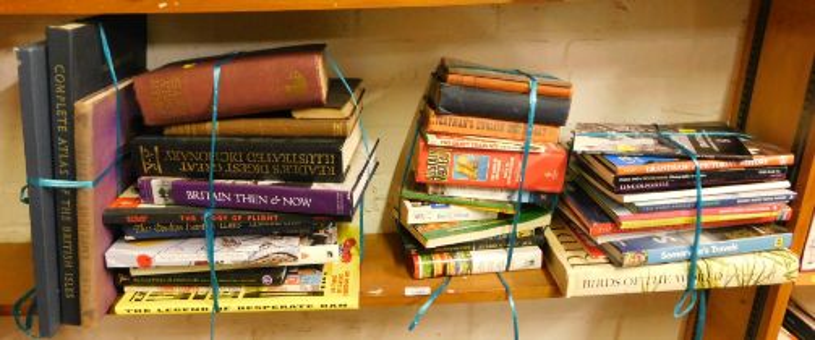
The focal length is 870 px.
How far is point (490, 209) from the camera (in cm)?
116.3
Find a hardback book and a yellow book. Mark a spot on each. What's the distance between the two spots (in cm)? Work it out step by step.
Hardback book: at (65, 91), depth ≈ 99.9 cm
Yellow book: at (256, 298), depth ≈ 110.0 cm
Difference across the image ≈ 32.4 cm
Depth difference = 110.0 − 99.9 = 10.1 cm
Distance = √(difference across the image² + depth difference²) = √(32.4² + 10.1²) = 33.9 cm
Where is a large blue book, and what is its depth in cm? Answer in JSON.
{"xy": [705, 246], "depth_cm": 115.7}
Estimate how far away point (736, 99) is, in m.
1.33
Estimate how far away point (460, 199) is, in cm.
115.5
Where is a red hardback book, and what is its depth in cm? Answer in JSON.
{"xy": [234, 86], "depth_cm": 104.9}
